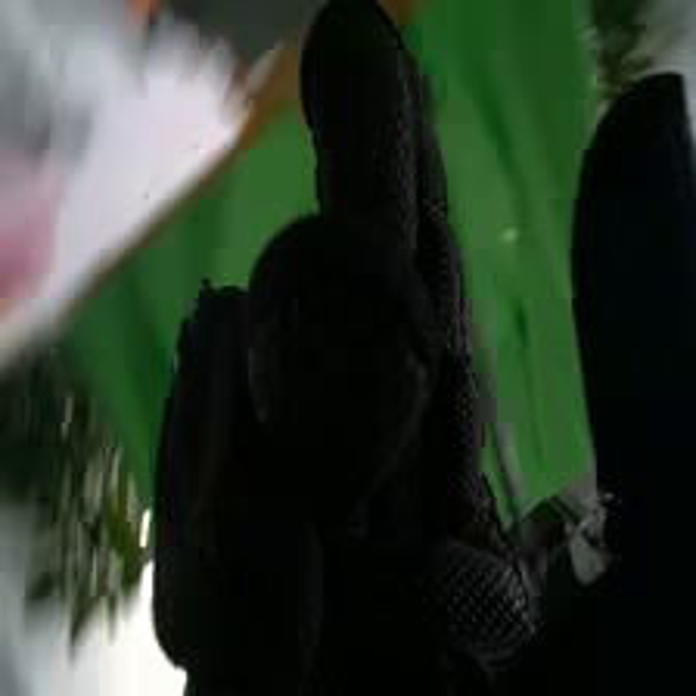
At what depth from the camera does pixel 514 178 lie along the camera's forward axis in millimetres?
1303

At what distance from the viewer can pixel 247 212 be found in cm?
128.7

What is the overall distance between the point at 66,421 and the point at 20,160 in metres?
3.102

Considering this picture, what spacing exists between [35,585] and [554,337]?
322.4 cm

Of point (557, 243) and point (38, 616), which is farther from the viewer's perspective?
point (38, 616)

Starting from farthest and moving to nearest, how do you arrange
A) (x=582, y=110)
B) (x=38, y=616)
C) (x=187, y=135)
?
(x=38, y=616) > (x=582, y=110) > (x=187, y=135)

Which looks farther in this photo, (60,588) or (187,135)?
(60,588)

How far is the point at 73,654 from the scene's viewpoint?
2.447 m

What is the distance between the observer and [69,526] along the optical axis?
8.212ft

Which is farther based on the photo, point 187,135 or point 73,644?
point 73,644

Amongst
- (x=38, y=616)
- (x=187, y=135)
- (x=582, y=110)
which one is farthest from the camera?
(x=38, y=616)

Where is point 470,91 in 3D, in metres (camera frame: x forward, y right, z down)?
(1.239, 0.423, -0.507)

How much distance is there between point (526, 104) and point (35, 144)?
4.580 feet

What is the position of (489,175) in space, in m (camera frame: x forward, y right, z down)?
(1.297, 0.511, -0.355)

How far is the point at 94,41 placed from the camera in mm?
155

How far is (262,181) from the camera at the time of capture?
50.00 inches

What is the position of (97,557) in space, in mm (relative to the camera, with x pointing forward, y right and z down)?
(2564, -1869, 881)

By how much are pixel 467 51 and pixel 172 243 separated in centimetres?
114.1

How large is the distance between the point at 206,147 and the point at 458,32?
1160 mm

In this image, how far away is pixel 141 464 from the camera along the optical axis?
1383mm

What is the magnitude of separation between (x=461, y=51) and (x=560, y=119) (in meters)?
0.386

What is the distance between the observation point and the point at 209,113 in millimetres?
264

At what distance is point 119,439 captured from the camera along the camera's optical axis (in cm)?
135.5
